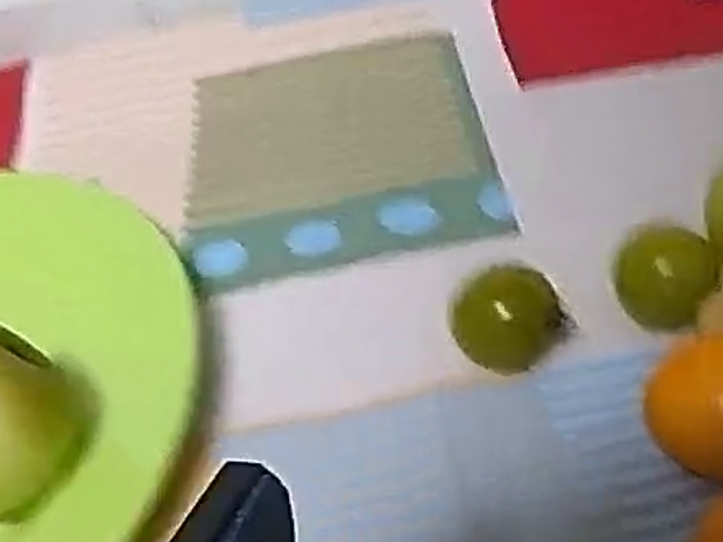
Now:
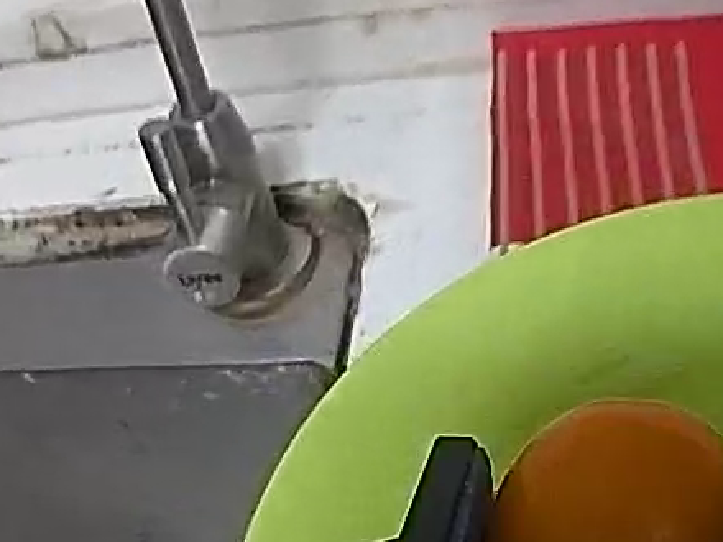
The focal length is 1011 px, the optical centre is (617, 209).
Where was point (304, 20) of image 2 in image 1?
out of view
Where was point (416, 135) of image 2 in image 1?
out of view
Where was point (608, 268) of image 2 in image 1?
out of view
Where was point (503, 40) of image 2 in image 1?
out of view
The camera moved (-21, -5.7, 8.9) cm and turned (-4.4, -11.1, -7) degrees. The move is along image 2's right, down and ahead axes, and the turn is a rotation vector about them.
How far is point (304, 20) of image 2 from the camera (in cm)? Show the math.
In image 1: out of view, so can't triangulate
Depth ≈ 33.0 cm
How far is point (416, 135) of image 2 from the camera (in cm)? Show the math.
In image 1: out of view, so can't triangulate
Depth ≈ 31.9 cm
